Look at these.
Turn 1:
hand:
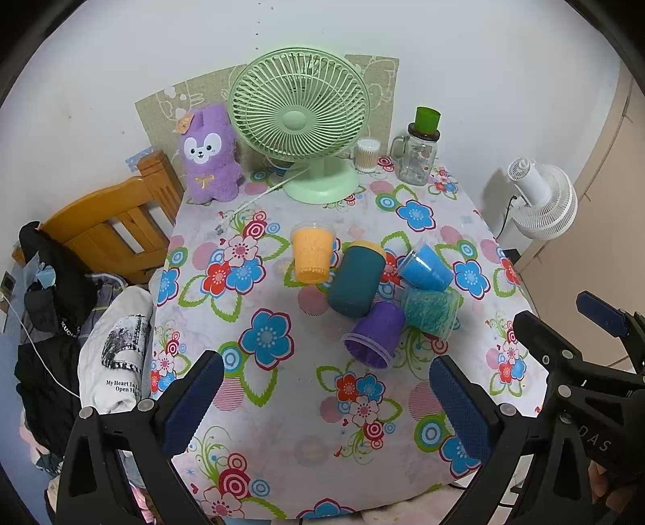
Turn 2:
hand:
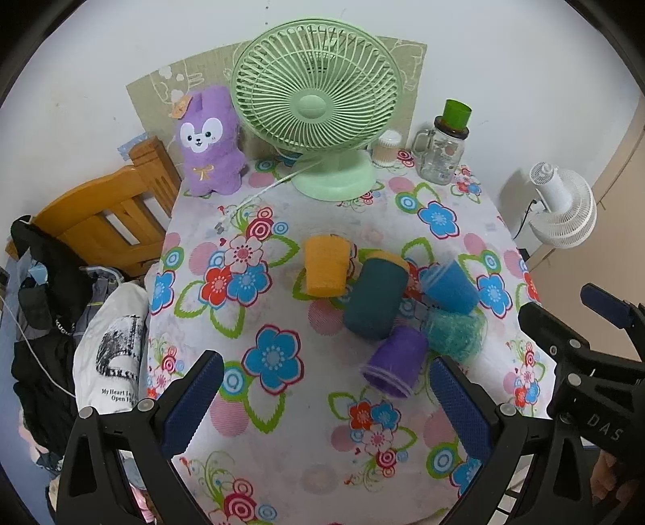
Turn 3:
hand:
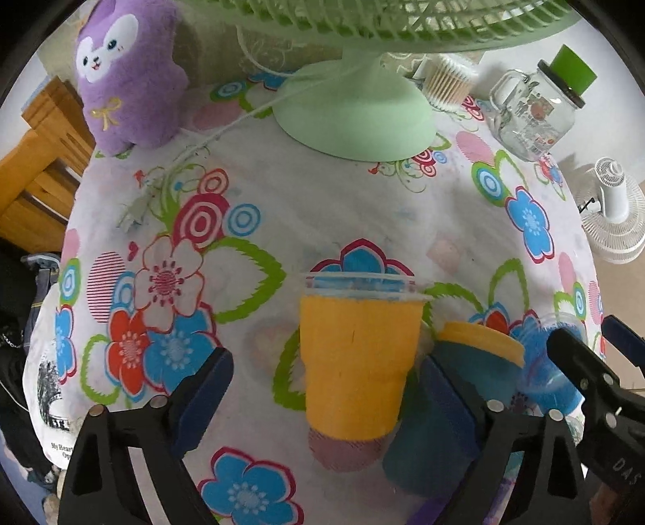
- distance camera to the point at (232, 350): 6 inches
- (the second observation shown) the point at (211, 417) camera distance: 11 inches
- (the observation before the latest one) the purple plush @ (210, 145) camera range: 15 inches
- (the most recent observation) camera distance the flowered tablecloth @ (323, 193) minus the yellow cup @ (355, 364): 3 inches
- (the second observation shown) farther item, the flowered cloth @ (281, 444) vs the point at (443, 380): the flowered cloth @ (281, 444)
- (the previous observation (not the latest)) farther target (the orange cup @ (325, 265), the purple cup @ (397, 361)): the orange cup
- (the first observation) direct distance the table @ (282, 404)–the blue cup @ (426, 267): 11 inches
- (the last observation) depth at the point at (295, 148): 8 inches
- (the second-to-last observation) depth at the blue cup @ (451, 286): 12 inches
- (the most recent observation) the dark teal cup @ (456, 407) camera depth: 3 inches
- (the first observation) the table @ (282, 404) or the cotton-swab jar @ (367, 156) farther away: the cotton-swab jar
